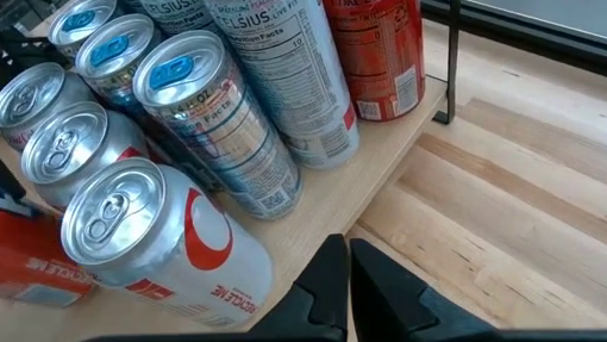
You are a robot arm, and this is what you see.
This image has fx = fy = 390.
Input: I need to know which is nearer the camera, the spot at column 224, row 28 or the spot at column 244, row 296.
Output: The spot at column 224, row 28
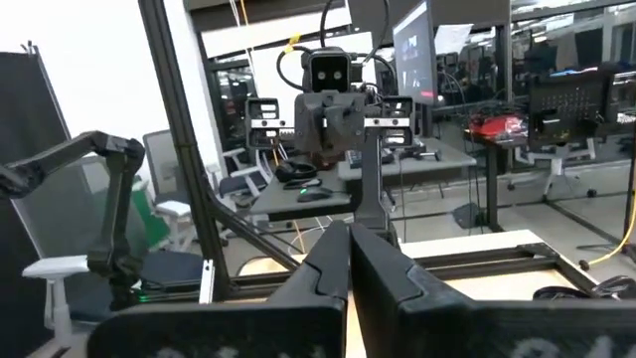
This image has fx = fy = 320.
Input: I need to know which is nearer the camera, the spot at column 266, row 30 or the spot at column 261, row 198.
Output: The spot at column 261, row 198
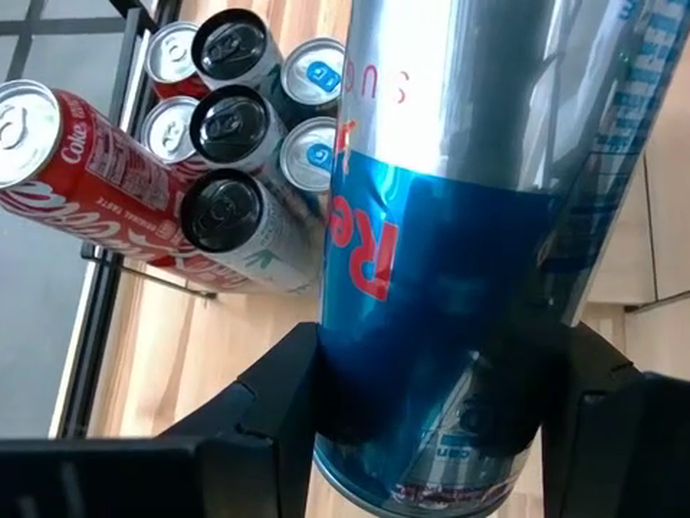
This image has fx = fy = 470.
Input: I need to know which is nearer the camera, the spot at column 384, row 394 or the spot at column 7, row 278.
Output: The spot at column 384, row 394
